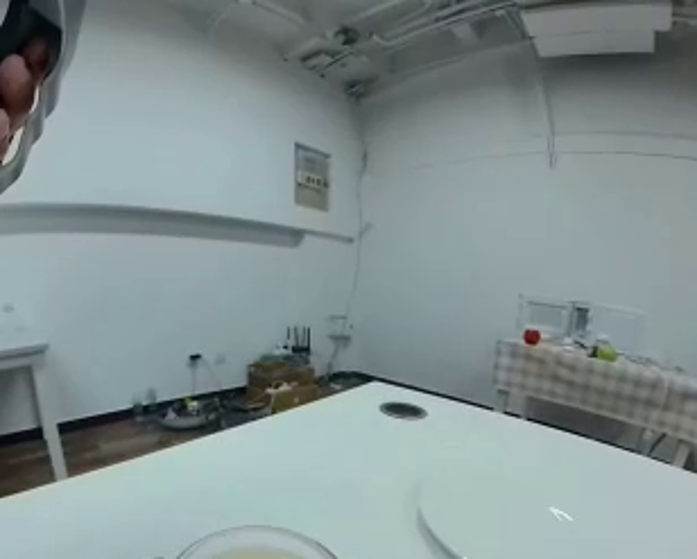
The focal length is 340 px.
1. What's the camera's distance to the counter seen at (277, 485)?
The counter seen at (277, 485) sits about 0.25 metres away.
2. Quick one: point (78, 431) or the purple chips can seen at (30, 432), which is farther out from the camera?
I don't see a purple chips can.
3. Find any dish. Give the pixel, then the depth in m.
(541, 532), 0.23 metres
4. In the actual world, point (118, 268) is how far from point (220, 306)?
0.84 metres or so.
